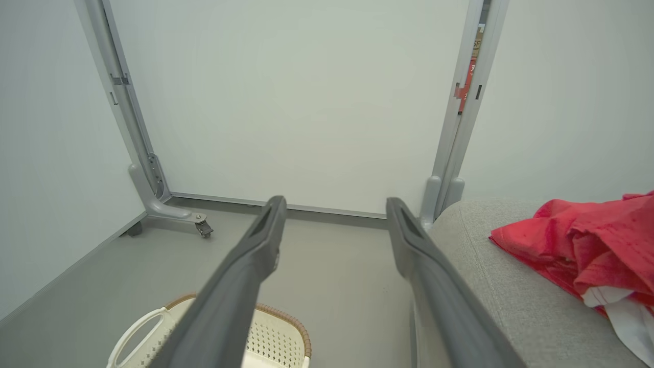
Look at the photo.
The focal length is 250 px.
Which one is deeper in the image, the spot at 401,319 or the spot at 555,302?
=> the spot at 401,319
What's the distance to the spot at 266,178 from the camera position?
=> ~857 millimetres
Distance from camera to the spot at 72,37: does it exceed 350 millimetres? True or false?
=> true
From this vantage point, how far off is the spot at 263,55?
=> ~673 millimetres
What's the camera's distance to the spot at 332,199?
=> ~849 millimetres
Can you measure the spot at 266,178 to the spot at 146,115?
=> ~447 millimetres
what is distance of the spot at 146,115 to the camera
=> ~818 millimetres
